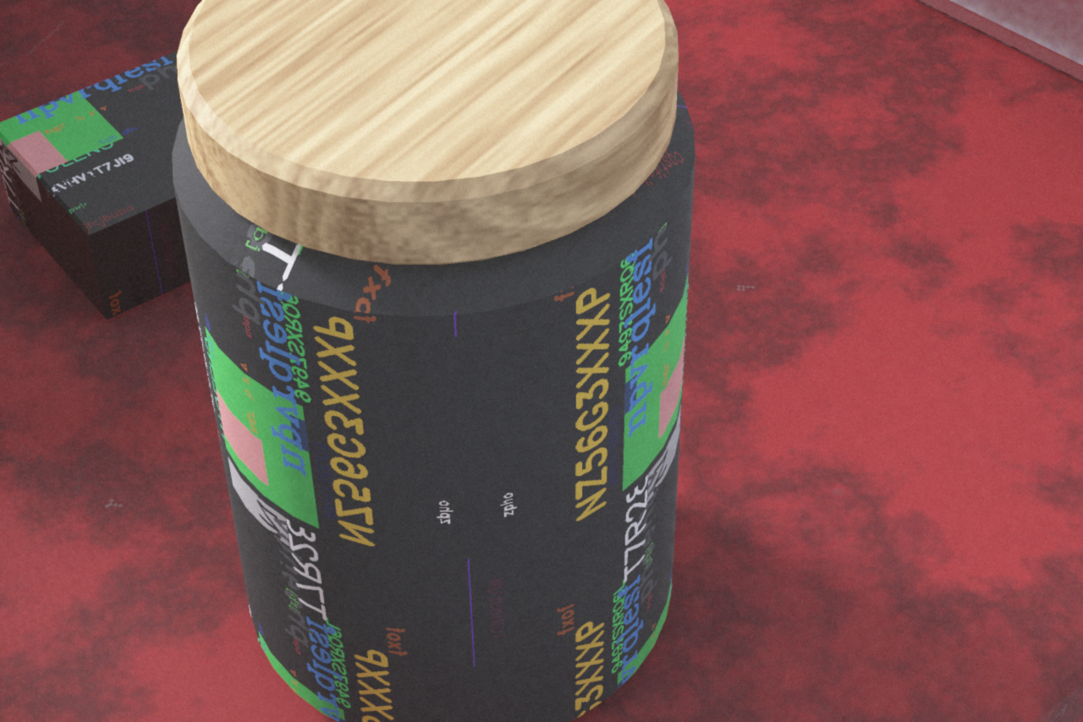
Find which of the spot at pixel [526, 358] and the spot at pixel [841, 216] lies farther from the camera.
spot at pixel [841, 216]
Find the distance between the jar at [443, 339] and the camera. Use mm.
281
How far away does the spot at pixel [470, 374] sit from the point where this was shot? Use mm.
287
